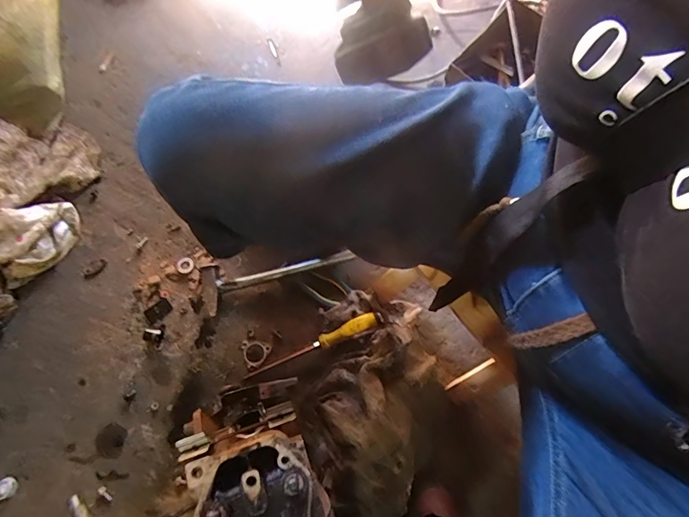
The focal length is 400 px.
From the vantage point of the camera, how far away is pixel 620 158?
0.20 m

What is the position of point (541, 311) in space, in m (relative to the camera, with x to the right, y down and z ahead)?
(0.145, 0.039, 0.294)

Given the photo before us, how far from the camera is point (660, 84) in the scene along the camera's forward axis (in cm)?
16.6

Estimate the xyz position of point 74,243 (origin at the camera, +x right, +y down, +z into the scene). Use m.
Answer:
(-0.501, -0.027, 0.746)

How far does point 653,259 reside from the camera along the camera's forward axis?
6.70 inches

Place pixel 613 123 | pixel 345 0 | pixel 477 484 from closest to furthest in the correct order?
1. pixel 613 123
2. pixel 345 0
3. pixel 477 484

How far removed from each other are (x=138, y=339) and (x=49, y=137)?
1.401ft

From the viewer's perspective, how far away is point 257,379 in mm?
689

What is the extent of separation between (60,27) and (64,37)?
1.7 centimetres

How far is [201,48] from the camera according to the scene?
83.3 cm

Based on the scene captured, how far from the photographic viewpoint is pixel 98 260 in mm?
727

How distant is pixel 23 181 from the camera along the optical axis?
72.4cm

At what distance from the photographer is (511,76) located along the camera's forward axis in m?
0.76

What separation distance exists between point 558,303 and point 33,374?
82.4 centimetres

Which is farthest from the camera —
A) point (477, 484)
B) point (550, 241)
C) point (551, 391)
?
point (477, 484)

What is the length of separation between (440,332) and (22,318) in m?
0.74

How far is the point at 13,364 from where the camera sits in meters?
0.70

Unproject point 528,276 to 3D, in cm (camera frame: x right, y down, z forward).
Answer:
(13.9, 1.4, 30.3)

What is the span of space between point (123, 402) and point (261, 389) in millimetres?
325

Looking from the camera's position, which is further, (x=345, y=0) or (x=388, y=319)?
(x=388, y=319)

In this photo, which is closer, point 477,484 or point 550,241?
point 550,241

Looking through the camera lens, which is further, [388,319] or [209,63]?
[209,63]

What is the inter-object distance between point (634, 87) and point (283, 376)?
0.62 metres
